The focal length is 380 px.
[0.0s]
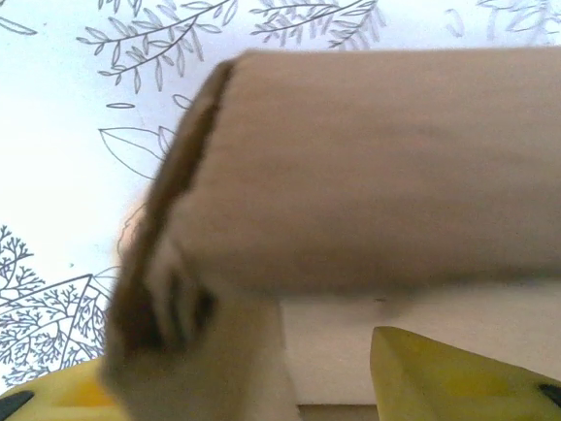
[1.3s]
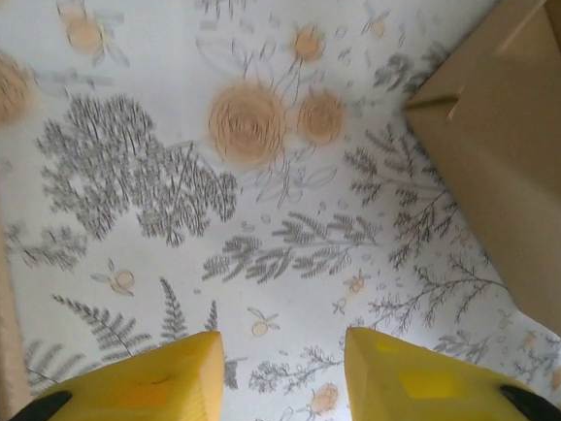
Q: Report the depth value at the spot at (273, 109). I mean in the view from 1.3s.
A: Relative to the camera, the spot at (273, 109) sits at a depth of 7.5 in.
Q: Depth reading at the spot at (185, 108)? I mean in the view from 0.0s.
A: Looking through the camera, the spot at (185, 108) is about 4.7 in away.
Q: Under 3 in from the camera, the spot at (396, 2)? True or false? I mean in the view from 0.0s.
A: False
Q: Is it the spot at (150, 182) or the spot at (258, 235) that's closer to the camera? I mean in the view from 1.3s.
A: Comparing how far the spot at (150, 182) and the spot at (258, 235) are from the camera, the nearer is the spot at (150, 182).
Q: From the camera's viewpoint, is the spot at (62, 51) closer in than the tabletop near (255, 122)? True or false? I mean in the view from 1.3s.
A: True
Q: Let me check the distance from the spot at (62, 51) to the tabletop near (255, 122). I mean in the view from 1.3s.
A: Between the spot at (62, 51) and the tabletop near (255, 122), the distance is 3.4 in.
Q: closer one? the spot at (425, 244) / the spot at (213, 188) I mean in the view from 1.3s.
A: For the spot at (425, 244) versus the spot at (213, 188), closer to the camera is the spot at (213, 188).
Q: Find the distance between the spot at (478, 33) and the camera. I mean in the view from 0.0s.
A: The camera is separated from the spot at (478, 33) by 5.7 in.
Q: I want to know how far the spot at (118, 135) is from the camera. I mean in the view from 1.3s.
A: Looking through the camera, the spot at (118, 135) is about 6.3 in away.
